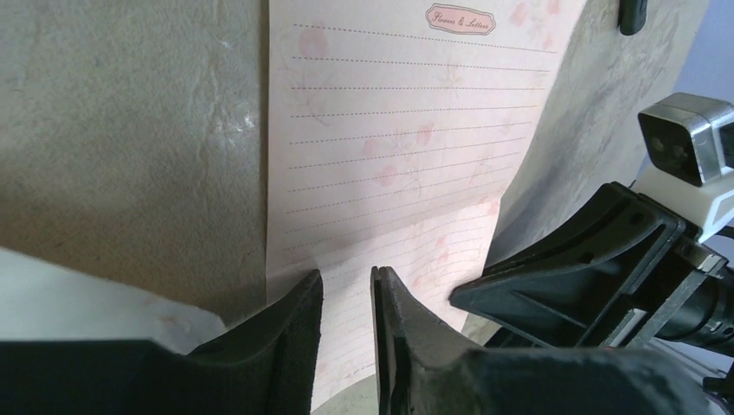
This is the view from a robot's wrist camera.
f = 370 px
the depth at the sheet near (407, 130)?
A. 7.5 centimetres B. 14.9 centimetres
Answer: B
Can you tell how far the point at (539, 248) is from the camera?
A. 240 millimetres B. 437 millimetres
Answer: A
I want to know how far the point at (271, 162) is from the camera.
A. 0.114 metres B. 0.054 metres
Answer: A
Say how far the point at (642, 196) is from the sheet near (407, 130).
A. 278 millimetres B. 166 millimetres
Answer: B
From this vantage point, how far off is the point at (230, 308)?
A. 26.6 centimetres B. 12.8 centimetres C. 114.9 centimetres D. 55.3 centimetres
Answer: B
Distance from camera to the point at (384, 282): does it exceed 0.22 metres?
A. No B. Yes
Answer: A
